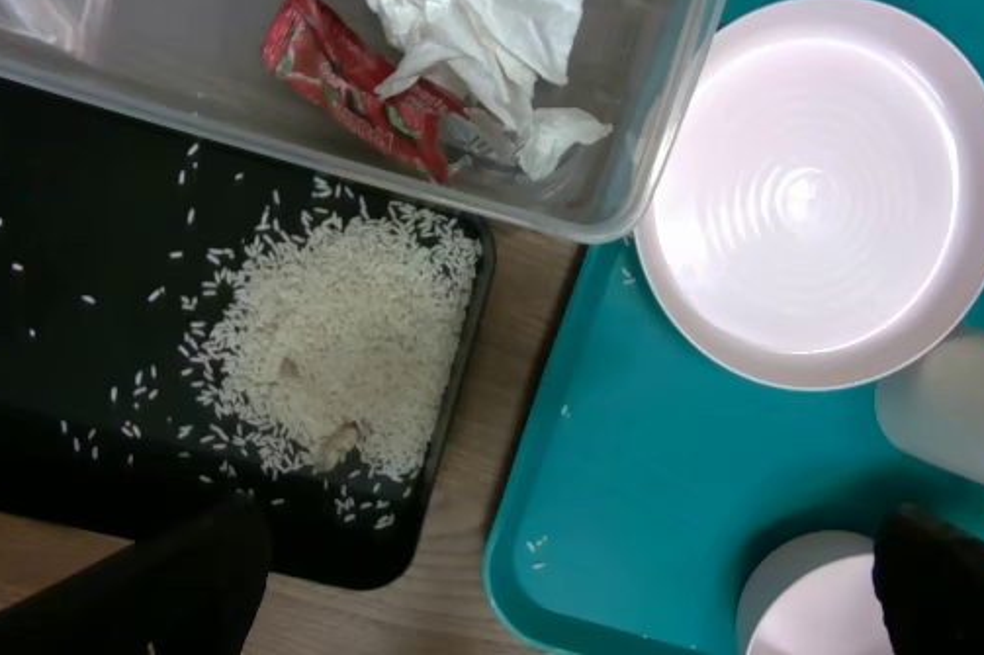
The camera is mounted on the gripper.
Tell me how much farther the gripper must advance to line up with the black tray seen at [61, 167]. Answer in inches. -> Approximately 8.6 inches.
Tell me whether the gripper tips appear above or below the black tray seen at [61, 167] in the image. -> The gripper tips appear below the black tray seen at [61, 167] in the image.
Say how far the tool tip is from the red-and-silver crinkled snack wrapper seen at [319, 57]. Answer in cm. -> Around 22.5 centimetres to the red-and-silver crinkled snack wrapper seen at [319, 57].
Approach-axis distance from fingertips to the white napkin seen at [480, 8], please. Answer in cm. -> 20.4 centimetres more.
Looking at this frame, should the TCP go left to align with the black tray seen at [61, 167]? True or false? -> True.
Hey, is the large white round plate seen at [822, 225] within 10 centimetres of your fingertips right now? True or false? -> False.
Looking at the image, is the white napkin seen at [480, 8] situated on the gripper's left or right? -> Left.
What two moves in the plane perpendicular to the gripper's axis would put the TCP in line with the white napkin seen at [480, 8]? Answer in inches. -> To line the gripper up with the white napkin seen at [480, 8] in its own frame, it should move 1.5 inches to the left and 2.6 inches up.
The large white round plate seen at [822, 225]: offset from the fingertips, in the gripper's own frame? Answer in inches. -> The fingertips will meet the large white round plate seen at [822, 225] after a gripper-frame move of 4.9 inches to the right, 1.3 inches down and 9.3 inches forward.
